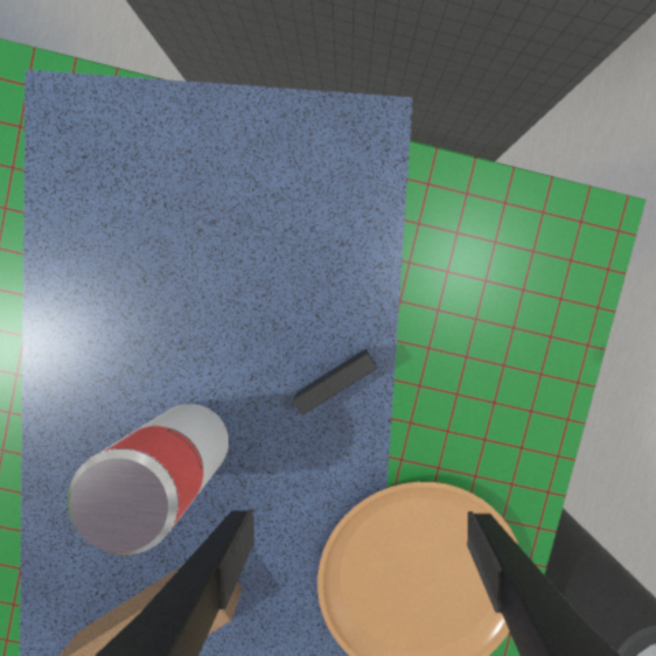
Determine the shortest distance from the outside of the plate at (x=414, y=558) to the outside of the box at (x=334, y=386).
9 cm
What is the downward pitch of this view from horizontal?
85 deg
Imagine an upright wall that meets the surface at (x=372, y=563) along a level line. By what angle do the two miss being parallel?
90 deg
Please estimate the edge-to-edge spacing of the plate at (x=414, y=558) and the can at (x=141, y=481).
11 cm
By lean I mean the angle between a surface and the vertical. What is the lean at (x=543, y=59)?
0 deg
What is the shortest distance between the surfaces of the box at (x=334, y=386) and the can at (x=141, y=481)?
7 cm
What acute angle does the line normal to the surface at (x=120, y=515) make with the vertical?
0 deg
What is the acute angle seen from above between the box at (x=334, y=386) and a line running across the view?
32 deg
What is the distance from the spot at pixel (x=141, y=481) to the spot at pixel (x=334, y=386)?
15 cm
